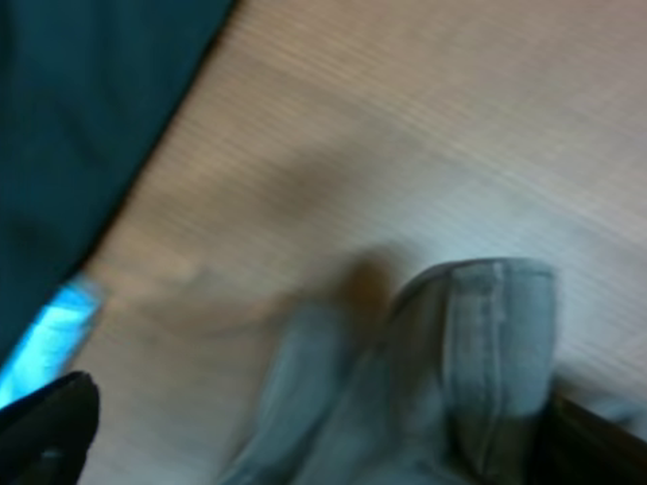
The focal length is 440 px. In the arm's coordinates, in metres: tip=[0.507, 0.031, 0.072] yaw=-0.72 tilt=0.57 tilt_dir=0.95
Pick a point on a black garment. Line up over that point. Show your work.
Black garment: pixel (28, 88)
Where the gripper would land: (314, 352)
Offset right in the picture ≈ -0.108 m
Offset up in the picture ≈ 0.099 m
Picture right, in the arm's axes = (cos(yaw), sin(yaw)) = (cos(-0.72), sin(-0.72)) = (0.752, -0.659)
Picture up, in the arm's axes = (-sin(yaw), cos(yaw)) = (0.659, 0.752)
Move = offset right · picture right + offset up · picture up = -0.108 · (0.752, -0.659) + 0.099 · (0.659, 0.752) = (-0.016, 0.146) m
Target = tip + move = (0.507, 0.031) + (-0.016, 0.146) = (0.491, 0.177) m
Length of the move = √((-0.016)² + 0.146²) = 0.147 m
Already lined up (within 0.02 m)? 0.147 ≥ 0.02, so no
